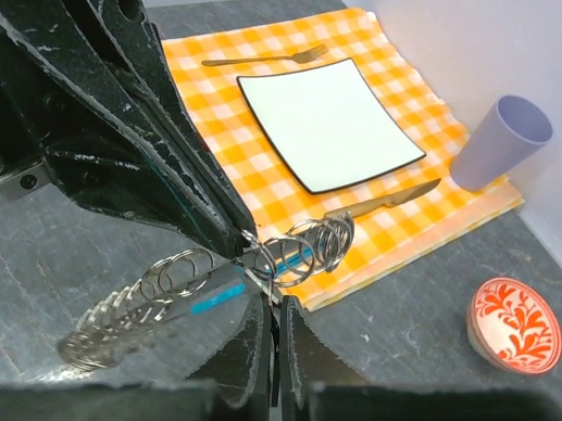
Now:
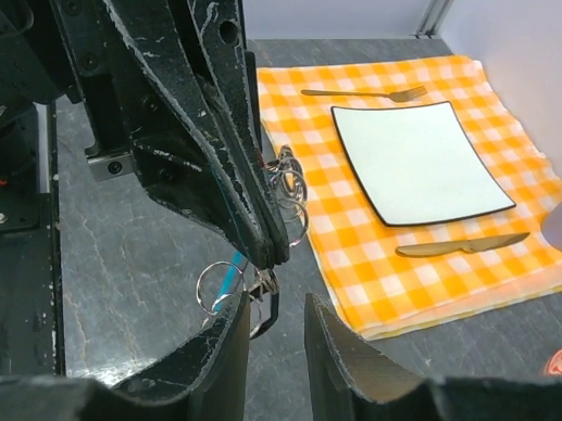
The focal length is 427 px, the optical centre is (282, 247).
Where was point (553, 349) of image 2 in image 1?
[476, 284]
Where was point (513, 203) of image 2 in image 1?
[423, 153]
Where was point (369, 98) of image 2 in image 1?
[272, 62]
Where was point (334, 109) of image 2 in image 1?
[239, 78]
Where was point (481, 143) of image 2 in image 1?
[386, 97]
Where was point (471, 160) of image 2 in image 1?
[379, 115]
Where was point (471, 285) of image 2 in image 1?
[397, 238]
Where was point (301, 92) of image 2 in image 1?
[202, 64]
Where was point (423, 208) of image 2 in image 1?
[343, 171]
